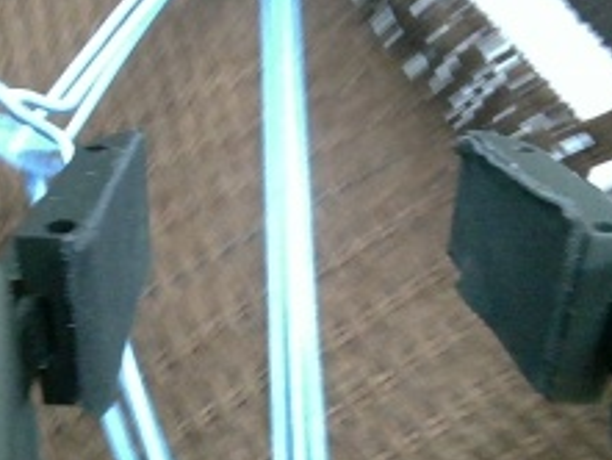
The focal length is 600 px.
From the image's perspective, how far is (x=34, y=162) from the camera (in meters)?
0.20

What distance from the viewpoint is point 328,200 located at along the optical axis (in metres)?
0.26

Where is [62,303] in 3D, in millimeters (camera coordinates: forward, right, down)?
(77, -32, 10)

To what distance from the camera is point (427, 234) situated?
0.27 m

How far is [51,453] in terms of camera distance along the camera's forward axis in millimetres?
202

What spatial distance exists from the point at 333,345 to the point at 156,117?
0.411 feet

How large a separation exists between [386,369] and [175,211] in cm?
10.6

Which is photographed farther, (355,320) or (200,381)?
(355,320)

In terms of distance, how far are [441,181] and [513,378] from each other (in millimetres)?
90

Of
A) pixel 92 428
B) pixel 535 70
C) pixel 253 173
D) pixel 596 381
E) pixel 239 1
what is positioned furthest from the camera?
pixel 239 1

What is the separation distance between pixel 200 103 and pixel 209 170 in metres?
0.03

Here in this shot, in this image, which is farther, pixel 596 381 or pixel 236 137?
pixel 236 137

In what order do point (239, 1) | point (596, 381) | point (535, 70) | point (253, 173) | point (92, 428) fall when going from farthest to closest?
point (239, 1)
point (253, 173)
point (535, 70)
point (92, 428)
point (596, 381)

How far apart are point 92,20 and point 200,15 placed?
0.169ft

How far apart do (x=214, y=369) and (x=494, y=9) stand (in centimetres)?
17.7

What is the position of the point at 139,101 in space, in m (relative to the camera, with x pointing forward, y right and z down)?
(0.265, -0.075, -0.058)

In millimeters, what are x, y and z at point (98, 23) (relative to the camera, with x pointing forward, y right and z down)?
(278, -99, -98)

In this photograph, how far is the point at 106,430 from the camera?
0.686ft

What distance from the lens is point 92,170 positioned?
9.4 cm

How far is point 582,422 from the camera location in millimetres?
245

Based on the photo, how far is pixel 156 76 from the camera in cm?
27.2

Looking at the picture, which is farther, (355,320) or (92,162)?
(355,320)

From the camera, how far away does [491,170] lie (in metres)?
0.10
